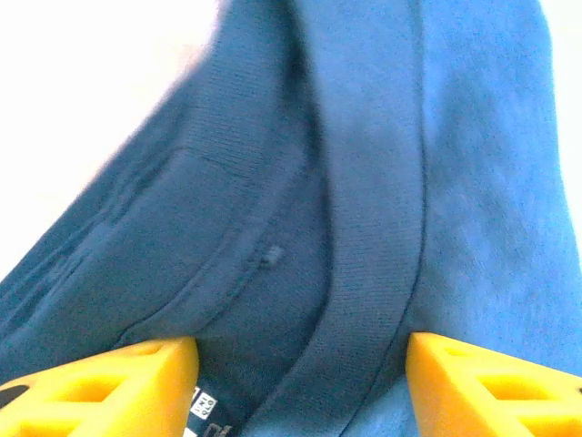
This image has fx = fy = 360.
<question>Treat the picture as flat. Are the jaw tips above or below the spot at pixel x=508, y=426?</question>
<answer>above</answer>
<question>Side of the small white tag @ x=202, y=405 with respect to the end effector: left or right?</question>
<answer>left</answer>
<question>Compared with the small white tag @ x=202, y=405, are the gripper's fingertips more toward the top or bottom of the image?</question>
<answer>top</answer>
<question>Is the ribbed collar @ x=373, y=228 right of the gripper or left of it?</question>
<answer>right</answer>
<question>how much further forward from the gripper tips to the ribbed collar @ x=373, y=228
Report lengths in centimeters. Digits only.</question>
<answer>0.7</answer>
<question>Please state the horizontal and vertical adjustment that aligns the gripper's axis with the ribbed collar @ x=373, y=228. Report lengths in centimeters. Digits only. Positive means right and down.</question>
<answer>(1.7, -3.3)</answer>
